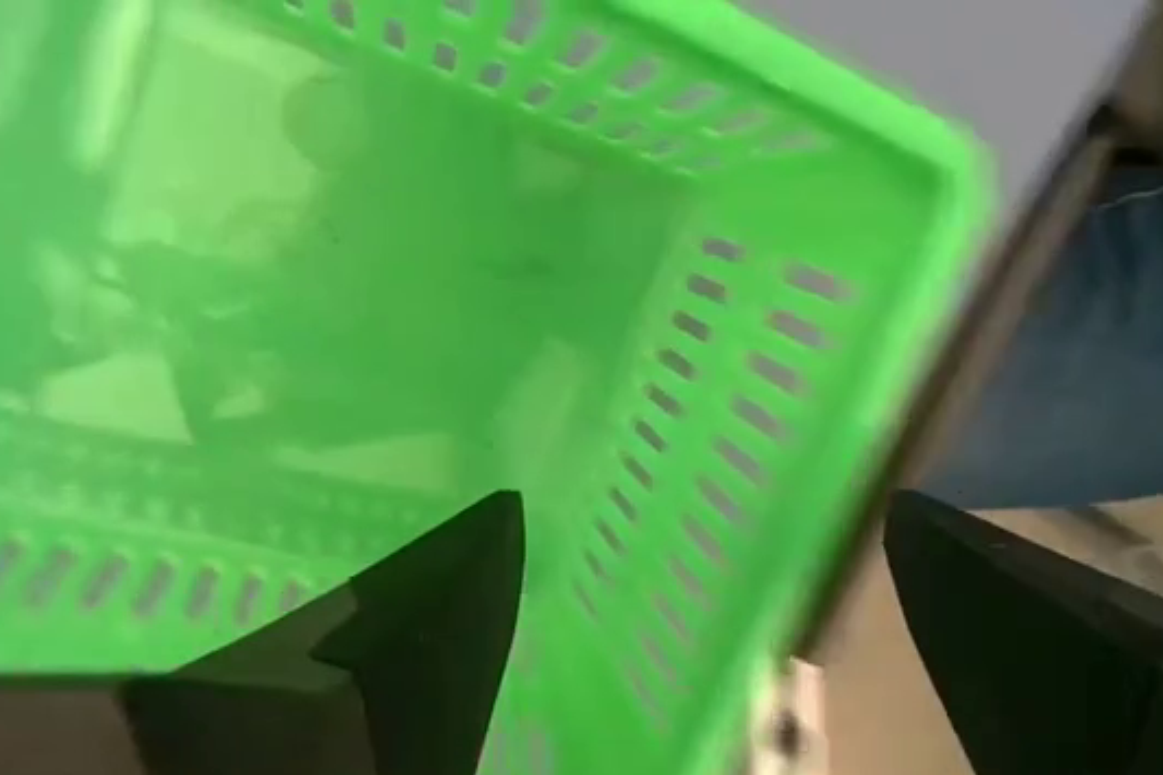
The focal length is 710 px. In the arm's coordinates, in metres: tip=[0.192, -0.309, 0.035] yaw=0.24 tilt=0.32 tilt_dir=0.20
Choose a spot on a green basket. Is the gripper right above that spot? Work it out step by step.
Green basket: pixel (393, 258)
Going straight down, the gripper lands at: (623, 423)
Offset right in the image ≈ -0.042 m
Offset up in the image ≈ 0.036 m
Image right, in the arm's axes = (cos(yaw), sin(yaw)) = (cos(0.24), sin(0.24)) = (0.971, 0.238)
Image up, in the arm's axes = (-sin(yaw), cos(yaw)) = (-0.238, 0.971)
Move = offset right · image right + offset up · image up = -0.042 · (0.971, 0.238) + 0.036 · (-0.238, 0.971) = (-0.049, 0.025) m
Goal = tip + move = (0.192, -0.309) + (-0.049, 0.025) = (0.143, -0.284) m
Distance to move = √((-0.049)² + 0.025²) = 0.055 m
Lined up (within 0.02 m)? 0.055 ≥ 0.02, so no
